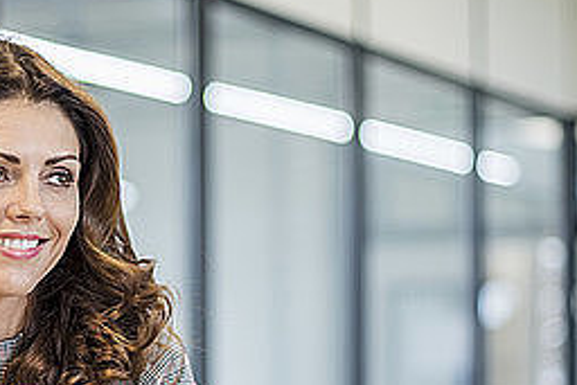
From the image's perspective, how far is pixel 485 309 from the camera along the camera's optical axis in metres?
6.80

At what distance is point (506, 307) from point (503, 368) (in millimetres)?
240

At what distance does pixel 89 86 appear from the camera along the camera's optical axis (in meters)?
4.46

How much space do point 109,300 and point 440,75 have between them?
4453mm

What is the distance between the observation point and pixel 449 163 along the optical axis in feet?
21.3

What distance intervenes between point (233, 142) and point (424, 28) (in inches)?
55.4

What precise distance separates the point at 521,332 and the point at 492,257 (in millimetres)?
446

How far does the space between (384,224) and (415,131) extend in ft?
1.40

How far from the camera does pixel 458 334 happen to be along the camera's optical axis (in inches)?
258

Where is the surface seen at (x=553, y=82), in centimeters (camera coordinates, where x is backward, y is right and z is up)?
(-745, 110, 46)

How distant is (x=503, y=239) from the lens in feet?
22.9

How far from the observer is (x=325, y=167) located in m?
5.59

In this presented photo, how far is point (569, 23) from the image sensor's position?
7653 millimetres

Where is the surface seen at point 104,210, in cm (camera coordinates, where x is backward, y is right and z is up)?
(-204, -21, -2)

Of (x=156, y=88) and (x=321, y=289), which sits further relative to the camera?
(x=321, y=289)

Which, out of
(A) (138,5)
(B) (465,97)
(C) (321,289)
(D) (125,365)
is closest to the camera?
(D) (125,365)

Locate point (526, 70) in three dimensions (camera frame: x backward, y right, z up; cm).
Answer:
(-716, 95, 48)

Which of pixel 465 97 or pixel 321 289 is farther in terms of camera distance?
pixel 465 97

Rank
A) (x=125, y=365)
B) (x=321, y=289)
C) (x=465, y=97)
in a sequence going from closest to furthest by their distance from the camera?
(x=125, y=365), (x=321, y=289), (x=465, y=97)

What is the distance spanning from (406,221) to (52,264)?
14.0ft

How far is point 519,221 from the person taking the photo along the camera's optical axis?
7.16 meters

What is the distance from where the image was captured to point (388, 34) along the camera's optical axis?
19.6ft

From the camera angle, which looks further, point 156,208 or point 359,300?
point 359,300
